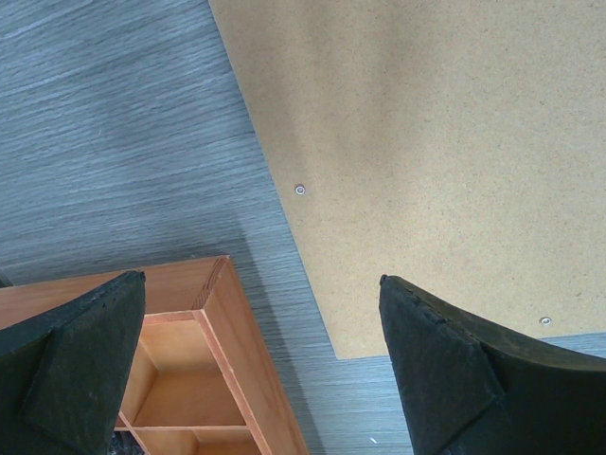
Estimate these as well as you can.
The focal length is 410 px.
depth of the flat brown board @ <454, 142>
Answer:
190 mm
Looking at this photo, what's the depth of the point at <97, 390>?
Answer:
103 mm
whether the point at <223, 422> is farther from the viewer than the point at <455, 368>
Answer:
Yes
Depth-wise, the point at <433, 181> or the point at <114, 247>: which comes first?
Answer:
The point at <433, 181>
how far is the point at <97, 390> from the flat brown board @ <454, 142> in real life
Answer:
170 mm
